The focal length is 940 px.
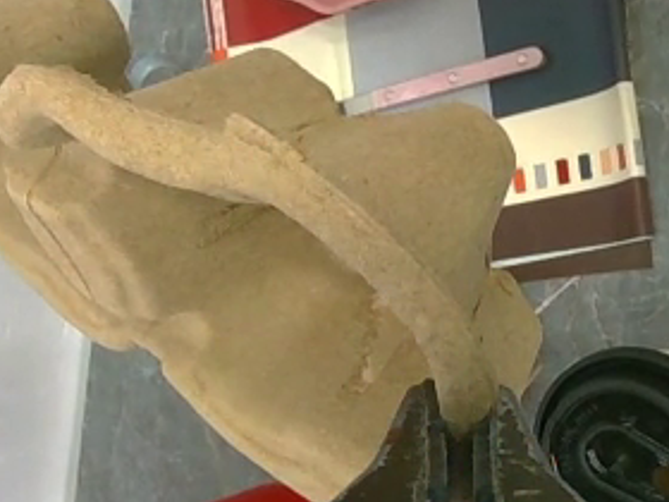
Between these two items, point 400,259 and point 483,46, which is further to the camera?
point 483,46

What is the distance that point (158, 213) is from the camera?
183 mm

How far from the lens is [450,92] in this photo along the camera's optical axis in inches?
22.06

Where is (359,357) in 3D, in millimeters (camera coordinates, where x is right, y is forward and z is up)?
(6, 198, -22)

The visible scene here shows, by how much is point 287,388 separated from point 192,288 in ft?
0.097

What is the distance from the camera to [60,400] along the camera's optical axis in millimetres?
813

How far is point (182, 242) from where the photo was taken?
188 millimetres

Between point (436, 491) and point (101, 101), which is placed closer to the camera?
point (436, 491)

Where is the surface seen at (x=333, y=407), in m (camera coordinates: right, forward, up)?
(0.000, 0.195, -0.032)

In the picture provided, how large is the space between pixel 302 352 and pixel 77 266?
49 mm

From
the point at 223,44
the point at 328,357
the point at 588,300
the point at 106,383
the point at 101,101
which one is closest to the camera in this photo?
the point at 101,101

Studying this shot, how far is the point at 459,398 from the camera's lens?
0.127m

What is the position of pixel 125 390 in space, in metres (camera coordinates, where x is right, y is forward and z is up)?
(-0.162, 0.767, -0.111)

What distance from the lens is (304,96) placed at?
16.9 centimetres

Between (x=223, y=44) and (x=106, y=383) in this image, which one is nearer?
(x=223, y=44)

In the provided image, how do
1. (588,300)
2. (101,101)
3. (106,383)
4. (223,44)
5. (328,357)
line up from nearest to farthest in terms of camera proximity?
(101,101) → (328,357) → (588,300) → (223,44) → (106,383)

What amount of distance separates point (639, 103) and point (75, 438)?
548mm

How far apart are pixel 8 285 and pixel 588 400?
522mm

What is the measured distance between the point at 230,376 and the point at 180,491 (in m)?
0.555

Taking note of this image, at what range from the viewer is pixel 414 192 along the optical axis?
143mm

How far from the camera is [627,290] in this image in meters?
0.498

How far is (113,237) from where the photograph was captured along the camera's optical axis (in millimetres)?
182

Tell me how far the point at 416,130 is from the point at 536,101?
0.393 metres
